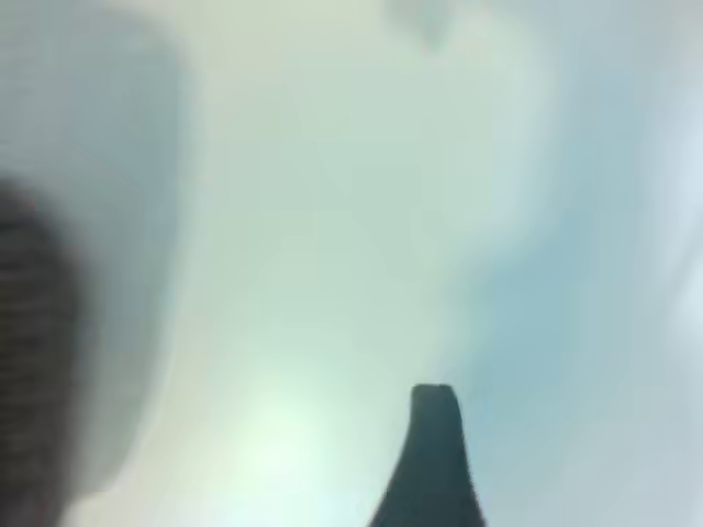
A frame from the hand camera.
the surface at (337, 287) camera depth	0.289 m
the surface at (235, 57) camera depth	0.273 m
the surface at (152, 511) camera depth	0.296 m
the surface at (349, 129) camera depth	0.281 m
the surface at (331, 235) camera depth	0.288 m
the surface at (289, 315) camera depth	0.290 m
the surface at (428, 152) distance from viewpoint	0.283 m
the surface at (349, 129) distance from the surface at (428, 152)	0.041 m
